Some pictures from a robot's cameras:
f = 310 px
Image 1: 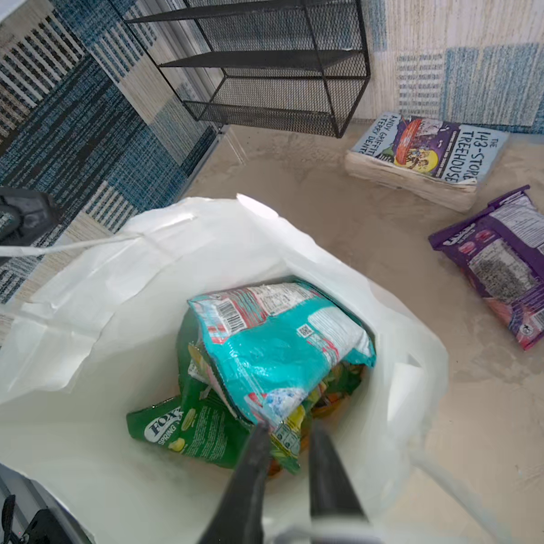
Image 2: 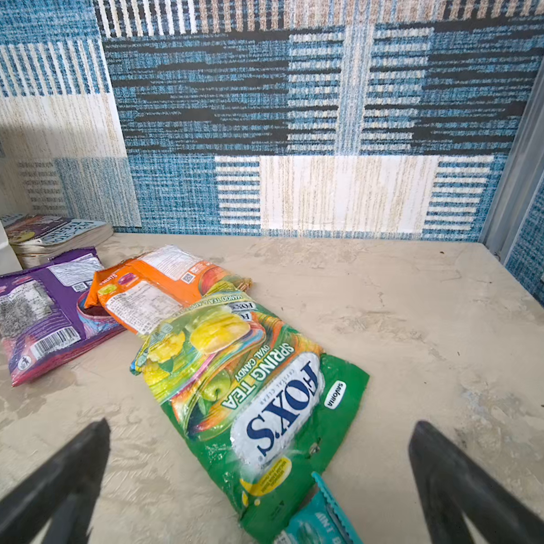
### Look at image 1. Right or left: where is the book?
right

